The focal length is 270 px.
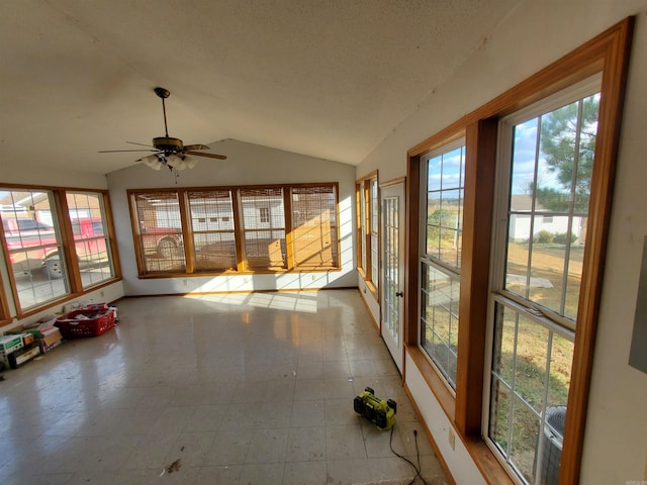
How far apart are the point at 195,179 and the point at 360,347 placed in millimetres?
4332

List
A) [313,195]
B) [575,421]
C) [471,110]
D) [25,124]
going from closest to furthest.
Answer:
[575,421] < [471,110] < [25,124] < [313,195]

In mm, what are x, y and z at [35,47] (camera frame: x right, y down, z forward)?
(-2006, -1357, 1884)

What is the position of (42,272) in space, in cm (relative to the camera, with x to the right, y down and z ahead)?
(-438, 47, 421)

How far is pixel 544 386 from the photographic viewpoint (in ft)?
3.51

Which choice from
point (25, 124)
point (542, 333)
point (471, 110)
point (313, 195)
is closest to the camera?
point (542, 333)

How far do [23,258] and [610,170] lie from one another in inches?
236

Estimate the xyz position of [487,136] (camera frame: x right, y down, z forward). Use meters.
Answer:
(0.76, -0.49, 1.25)

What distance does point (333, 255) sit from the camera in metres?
5.55

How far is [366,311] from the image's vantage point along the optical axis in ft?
14.5

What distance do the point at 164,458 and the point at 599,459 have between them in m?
2.49

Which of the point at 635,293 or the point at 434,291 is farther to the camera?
the point at 434,291

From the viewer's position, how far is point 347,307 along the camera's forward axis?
4637 millimetres

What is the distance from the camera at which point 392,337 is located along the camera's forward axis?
3.04 meters

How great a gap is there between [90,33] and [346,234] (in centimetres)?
429

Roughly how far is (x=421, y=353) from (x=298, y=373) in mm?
1316

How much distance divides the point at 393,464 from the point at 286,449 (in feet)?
2.53

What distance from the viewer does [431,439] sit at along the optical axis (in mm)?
1994

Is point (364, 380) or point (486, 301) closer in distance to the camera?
point (486, 301)

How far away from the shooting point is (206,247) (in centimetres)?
554

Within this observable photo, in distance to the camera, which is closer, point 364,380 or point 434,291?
point 434,291

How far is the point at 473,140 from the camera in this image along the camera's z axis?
4.23 feet

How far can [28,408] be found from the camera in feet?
8.29
